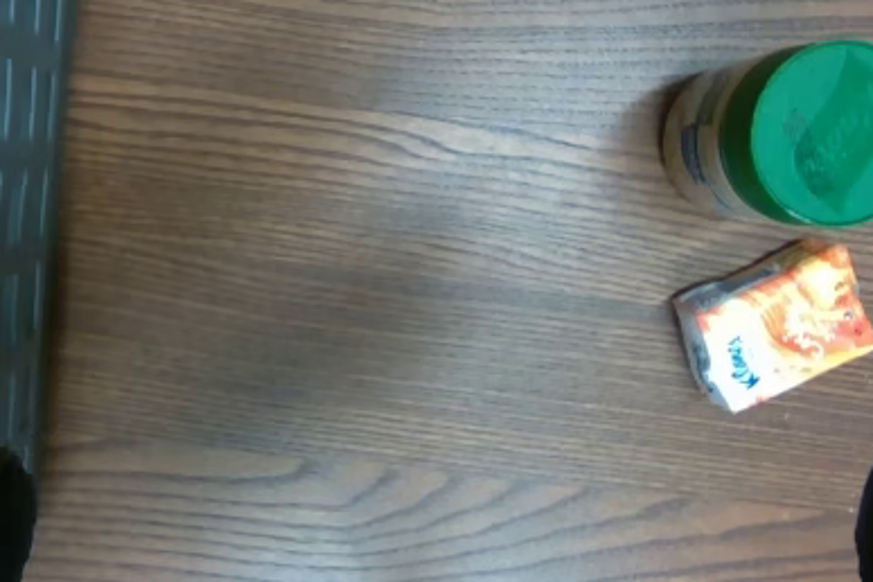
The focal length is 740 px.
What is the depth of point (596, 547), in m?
0.350
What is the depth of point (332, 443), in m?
0.339
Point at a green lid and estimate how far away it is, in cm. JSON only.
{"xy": [822, 120], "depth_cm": 23.8}
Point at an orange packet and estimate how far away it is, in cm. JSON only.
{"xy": [772, 321], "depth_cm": 31.6}
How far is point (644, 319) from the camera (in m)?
0.342
